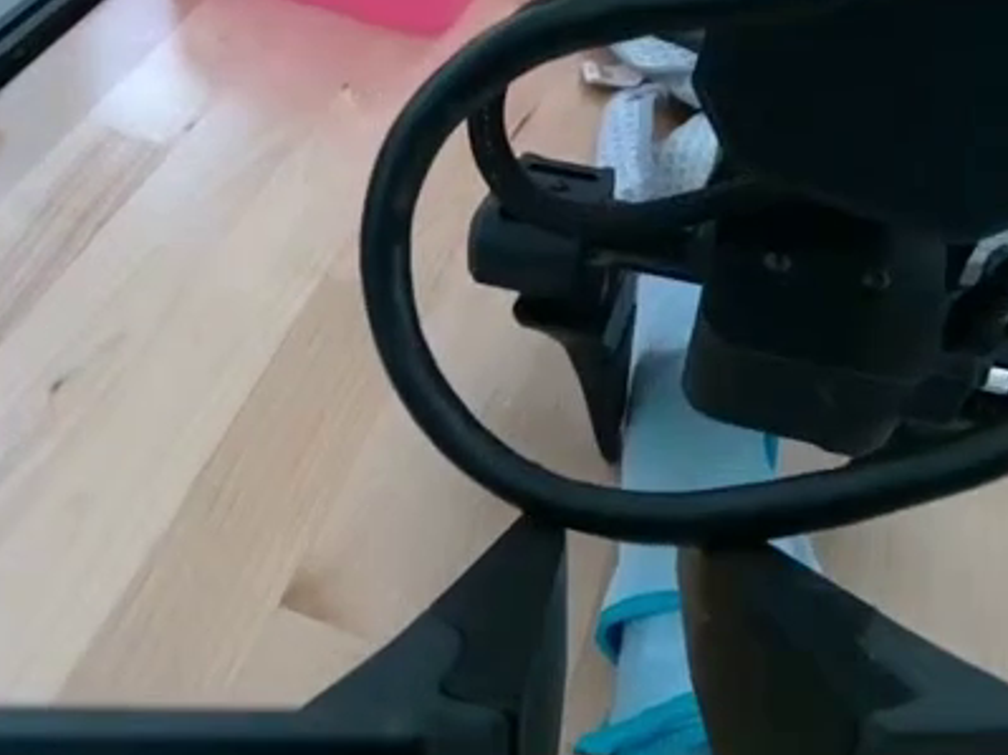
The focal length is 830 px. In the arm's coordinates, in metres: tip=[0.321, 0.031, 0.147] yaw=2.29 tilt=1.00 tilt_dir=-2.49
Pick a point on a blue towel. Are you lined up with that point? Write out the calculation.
Blue towel: pixel (690, 453)
Spot straight below the gripper: (610, 563)
Error right in the picture ≈ 0.051 m
Error up in the picture ≈ 0.095 m
Picture right, in the arm's axes = (cos(yaw), sin(yaw)) = (cos(2.29), sin(2.29)) = (-0.659, 0.752)
Picture up, in the arm's axes = (-sin(yaw), cos(yaw)) = (-0.752, -0.659)
Move = error right × picture right + error up × picture up = 0.051 × (-0.659, 0.752) + 0.095 × (-0.752, -0.659) = (-0.105, -0.024) m
Goal = tip + move = (0.321, 0.031) + (-0.105, -0.024) = (0.216, 0.007) m
Distance to move = √((-0.105)² + (-0.024)²) = 0.108 m
Lined up (within 0.02 m)? 0.108 ≥ 0.02, so no
